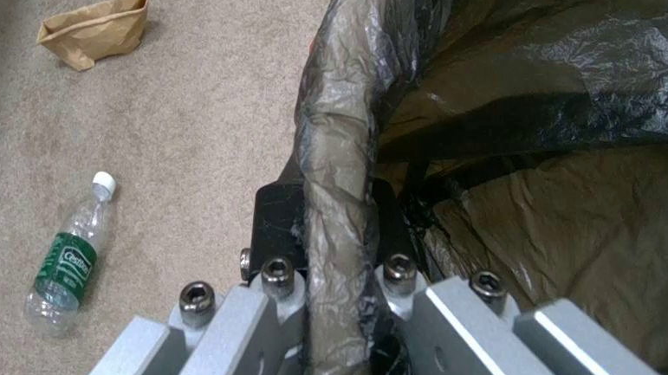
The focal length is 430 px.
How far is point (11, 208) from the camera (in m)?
0.620
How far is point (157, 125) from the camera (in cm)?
66.8
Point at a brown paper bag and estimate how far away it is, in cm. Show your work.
Pixel: (99, 30)
Edges: (49, 49), (145, 19)
Size in pixels = √((145 − 49)² + (49 − 19)²) = 101 px
Actual size ≈ 16.8 cm
Distance = focal length × actual size / size in pixels = 430 × 16.8 / 101 = 71.5 cm
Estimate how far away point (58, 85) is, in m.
0.735
